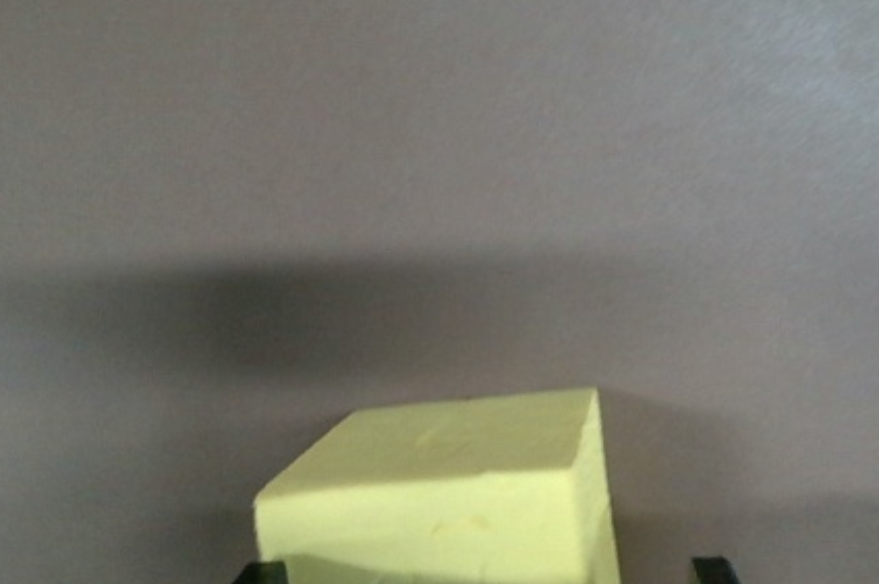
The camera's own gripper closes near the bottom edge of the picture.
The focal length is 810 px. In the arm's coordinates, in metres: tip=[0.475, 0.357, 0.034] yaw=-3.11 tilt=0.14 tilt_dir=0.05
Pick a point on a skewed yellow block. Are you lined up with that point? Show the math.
Skewed yellow block: at (440, 533)
Going straight down, the gripper lands at: (490, 578)
Offset right in the picture ≈ -0.003 m
Offset up in the picture ≈ 0.019 m
Picture right, in the arm's axes = (cos(yaw), sin(yaw)) = (cos(-3.11), sin(-3.11)) = (-1.000, -0.032)
Picture up, in the arm's axes = (-sin(yaw), cos(yaw)) = (0.032, -1.000)
Move = offset right × picture right + offset up × picture up = -0.003 × (-1.000, -0.032) + 0.019 × (0.032, -1.000) = (0.004, -0.019) m
Target = tip + move = (0.475, 0.357) + (0.004, -0.019) = (0.479, 0.338) m
Length of the move = √(0.004² + (-0.019)²) = 0.019 m
Lined up (within 0.02 m)? 0.019 < 0.02, so yes
